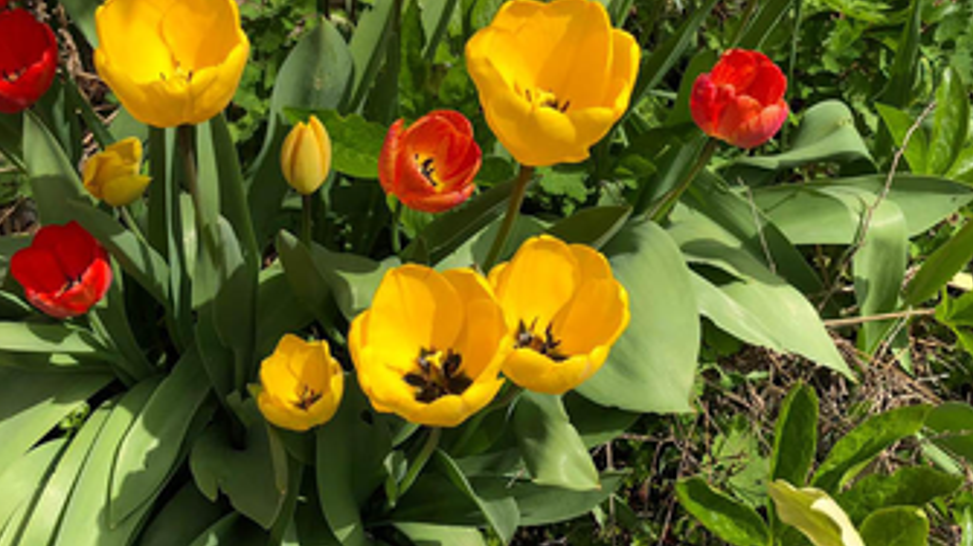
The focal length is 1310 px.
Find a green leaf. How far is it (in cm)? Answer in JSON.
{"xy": [652, 326], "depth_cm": 66.5}
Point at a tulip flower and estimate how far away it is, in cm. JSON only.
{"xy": [431, 344], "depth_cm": 55.2}
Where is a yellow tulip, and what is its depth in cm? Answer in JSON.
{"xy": [553, 76], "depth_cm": 56.3}
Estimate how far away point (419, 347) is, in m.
0.552
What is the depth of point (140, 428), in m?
0.657
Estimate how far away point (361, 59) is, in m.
0.775
